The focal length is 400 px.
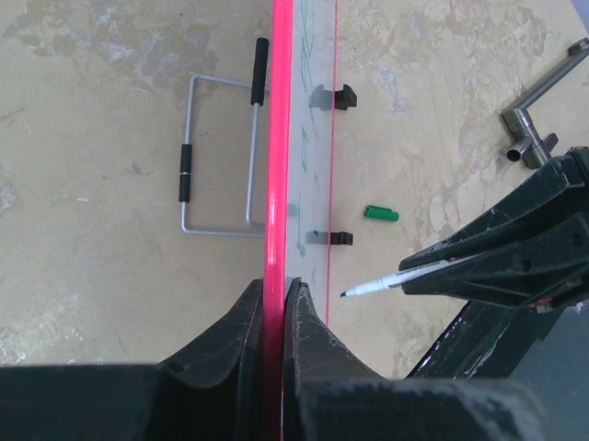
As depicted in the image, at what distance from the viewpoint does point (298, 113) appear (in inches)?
5.41

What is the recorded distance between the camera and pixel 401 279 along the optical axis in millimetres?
270

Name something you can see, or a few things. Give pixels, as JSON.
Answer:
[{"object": "whiteboard", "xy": [312, 156]}]

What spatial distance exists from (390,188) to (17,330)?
39.0 cm

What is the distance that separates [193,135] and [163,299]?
159 millimetres

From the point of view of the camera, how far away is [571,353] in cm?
54.7

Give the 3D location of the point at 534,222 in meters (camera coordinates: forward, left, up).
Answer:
(0.220, -0.135, -0.001)

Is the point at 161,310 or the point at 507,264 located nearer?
the point at 507,264

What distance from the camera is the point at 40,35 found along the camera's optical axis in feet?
1.115

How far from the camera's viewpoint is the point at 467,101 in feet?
1.646

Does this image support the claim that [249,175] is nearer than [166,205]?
No

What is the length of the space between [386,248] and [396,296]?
0.058 m

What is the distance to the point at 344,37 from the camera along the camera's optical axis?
44.3 cm

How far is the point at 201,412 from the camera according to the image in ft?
0.152

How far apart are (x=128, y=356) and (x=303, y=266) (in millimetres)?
272

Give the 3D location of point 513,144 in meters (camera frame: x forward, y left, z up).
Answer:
(0.527, -0.295, 0.102)

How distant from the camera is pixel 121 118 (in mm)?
361

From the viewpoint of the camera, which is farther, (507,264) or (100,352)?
(100,352)
